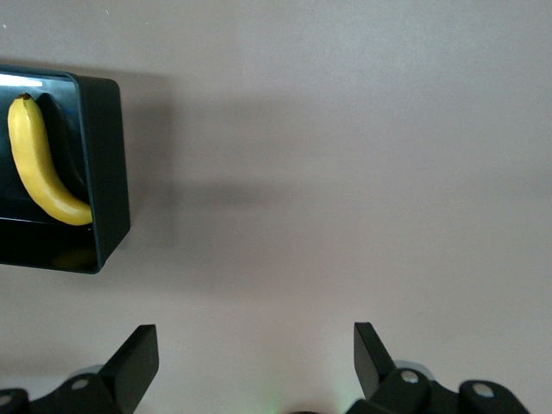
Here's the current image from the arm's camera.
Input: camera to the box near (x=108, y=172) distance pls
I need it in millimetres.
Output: 419 mm, roughly.
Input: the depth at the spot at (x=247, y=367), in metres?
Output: Depth: 0.607 m.
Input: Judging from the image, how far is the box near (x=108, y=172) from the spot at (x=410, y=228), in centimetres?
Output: approx 41.6 cm
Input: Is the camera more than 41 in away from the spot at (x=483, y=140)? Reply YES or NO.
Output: NO
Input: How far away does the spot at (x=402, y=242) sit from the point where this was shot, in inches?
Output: Around 19.3 in.
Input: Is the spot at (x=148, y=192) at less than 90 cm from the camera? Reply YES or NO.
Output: YES
